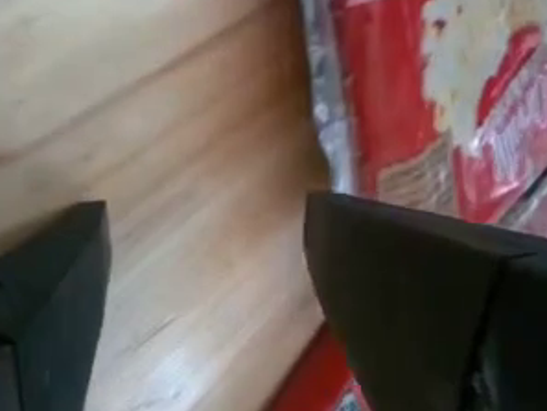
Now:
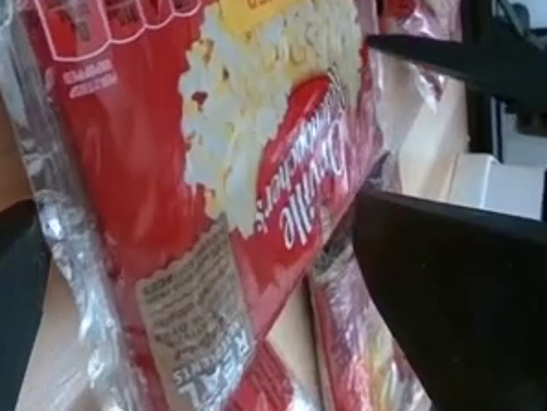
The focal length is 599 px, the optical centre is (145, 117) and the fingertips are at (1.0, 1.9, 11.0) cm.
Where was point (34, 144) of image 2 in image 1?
[318, 38]
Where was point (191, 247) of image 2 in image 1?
[422, 151]
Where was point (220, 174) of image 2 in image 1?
[449, 95]
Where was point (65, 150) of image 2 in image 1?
[338, 48]
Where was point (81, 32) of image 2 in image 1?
out of view
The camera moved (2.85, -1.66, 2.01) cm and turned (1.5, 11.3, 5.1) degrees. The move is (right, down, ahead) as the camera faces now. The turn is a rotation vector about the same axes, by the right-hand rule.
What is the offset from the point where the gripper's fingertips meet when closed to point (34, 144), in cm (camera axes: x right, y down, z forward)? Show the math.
Same point in image 1: (318, 38)
Lens distortion: small
With the camera's turn undone = (318, 38) rotated by (-1.5, -11.3, -5.1) degrees = (189, 47)
Parallax in x = 189 − 34 = 155 px
Pixels from centre = 189 − 145 = 44 px
Depth = (focal length × move right − pixels from centre × move ahead) ÷ parallax = (599 × 2.85 − 44 × 2.01) ÷ 155 = (1707.15 − 88.44) ÷ 155 = 1618.71 ÷ 155 = 10.4 cm
Right of the camera = (x − centre x) × depth ÷ focal length = (34 − 145) × 10.4 ÷ 599 = -1.9 cm
Down from the camera = (y − centre y) × depth ÷ focal length = (144 − 117) × 10.4 ÷ 599 = 0.5 cm
From the fingertips = (right, down, depth) − fingertips = (-1.9, 0.5, 10.4) − (1.0, 1.9, 11.0) = (-2.9, -1.4, -0.6) cm
Between the fingers? maybe
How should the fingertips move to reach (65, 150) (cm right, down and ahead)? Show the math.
Same point in image 1: (338, 48)
Lens distortion: small
With the camera's turn undone = (338, 48) rotated by (-1.5, -11.3, -5.1) degrees = (208, 55)
Parallax in x = 208 − 65 = 143 px
Pixels from centre = 208 − 145 = 63 px
Depth = (focal length × move right − pixels from centre × move ahead) ÷ parallax = (599 × 2.85 − 63 × 2.01) ÷ 143 = (1707.15 − 126.63) ÷ 143 = 1580.52 ÷ 143 = 11.1 cm
Right of the camera = (x − centre x) × depth ÷ focal length = (65 − 145) × 11.1 ÷ 599 = -1.5 cm
Down from the camera = (y − centre y) × depth ÷ focal length = (150 − 117) × 11.1 ÷ 599 = 0.6 cm
From the fingertips = (right, down, depth) − fingertips = (-1.5, 0.6, 11.1) − (1.0, 1.9, 11.0) = (-2.5, -1.3, 0.1) cm
Between the fingers? maybe
